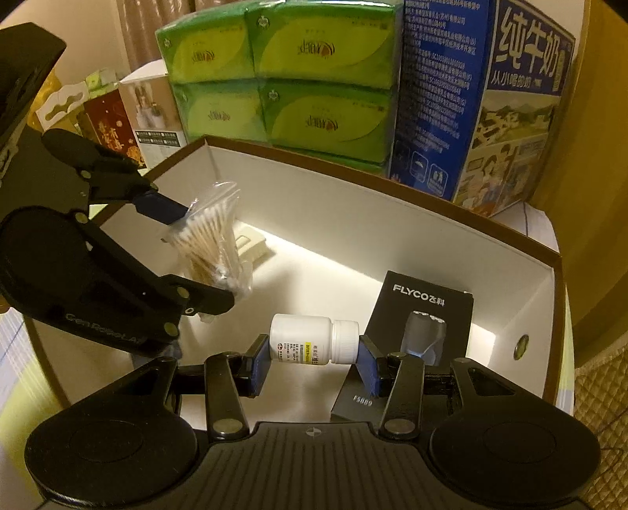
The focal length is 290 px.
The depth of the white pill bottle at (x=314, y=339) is 12.6 centimeters.
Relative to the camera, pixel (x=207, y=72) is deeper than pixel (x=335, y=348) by 12.8 centimeters.
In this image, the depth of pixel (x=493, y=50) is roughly 13.9 centimeters.
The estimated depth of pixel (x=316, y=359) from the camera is 12.7 centimeters.
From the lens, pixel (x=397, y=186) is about 19.8 centimeters away.
